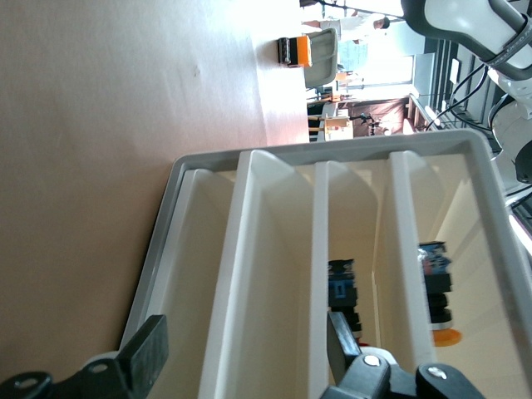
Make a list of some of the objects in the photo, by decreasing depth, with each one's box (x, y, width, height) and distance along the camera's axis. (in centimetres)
1. gray chair: [304, 28, 33, 60], 182.0 cm
2. gray divided bin: [123, 130, 409, 269], 26.6 cm
3. orange round cap: [432, 328, 30, 19], 24.8 cm

